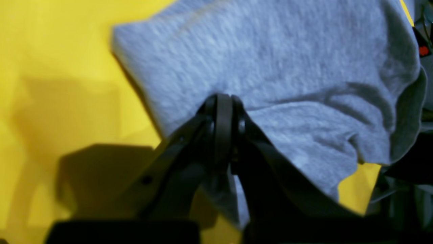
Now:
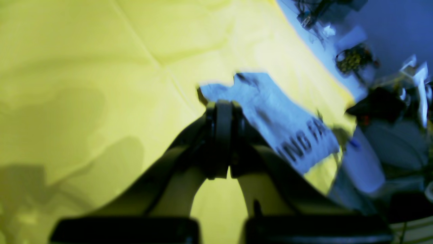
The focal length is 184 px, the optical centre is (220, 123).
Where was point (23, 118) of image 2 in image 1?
out of view
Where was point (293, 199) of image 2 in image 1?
on the gripper
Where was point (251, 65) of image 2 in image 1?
out of view
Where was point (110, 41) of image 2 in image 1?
out of view
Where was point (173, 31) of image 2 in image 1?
out of view
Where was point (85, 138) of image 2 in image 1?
out of view
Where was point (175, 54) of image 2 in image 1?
out of view
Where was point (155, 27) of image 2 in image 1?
out of view
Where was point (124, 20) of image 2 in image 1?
out of view
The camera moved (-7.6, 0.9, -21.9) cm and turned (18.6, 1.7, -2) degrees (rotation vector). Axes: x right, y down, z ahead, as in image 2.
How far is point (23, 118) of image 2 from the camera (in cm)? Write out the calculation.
In image 1: out of view, so can't triangulate
Depth ≈ 18.0 cm
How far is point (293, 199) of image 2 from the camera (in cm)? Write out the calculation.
In image 1: it moves with the camera, so can't triangulate
Depth ≈ 5.4 cm
